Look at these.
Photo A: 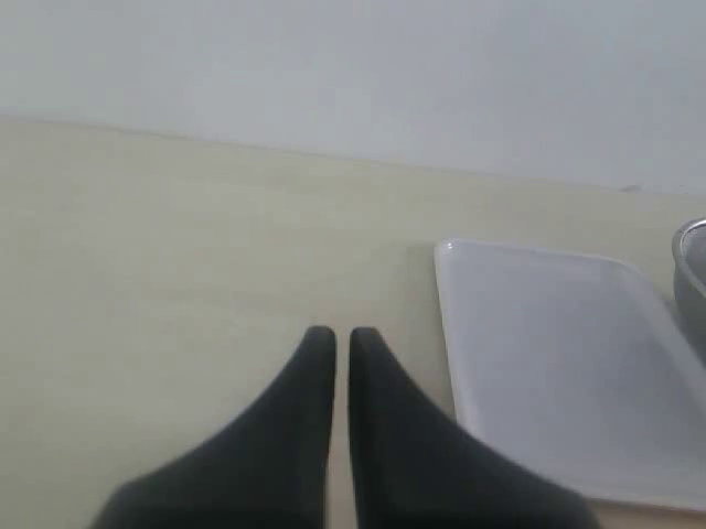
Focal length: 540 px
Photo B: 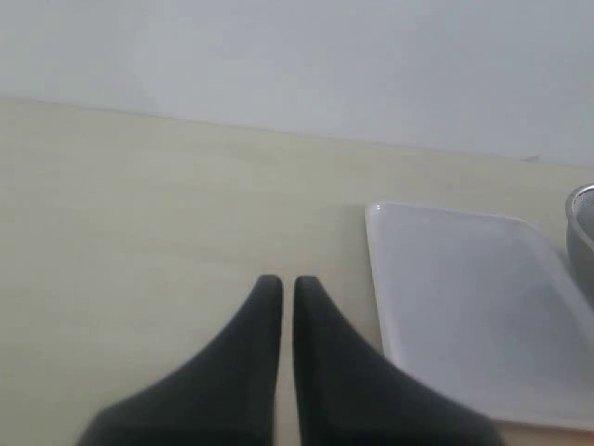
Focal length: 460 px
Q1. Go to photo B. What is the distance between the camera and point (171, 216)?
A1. 47.5 cm

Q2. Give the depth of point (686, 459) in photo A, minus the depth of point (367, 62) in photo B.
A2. -27.3 cm

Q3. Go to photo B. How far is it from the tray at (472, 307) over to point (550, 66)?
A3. 38.8 cm

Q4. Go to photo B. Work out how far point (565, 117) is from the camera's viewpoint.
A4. 64.4 cm

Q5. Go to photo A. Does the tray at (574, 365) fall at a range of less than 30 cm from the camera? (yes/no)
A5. no

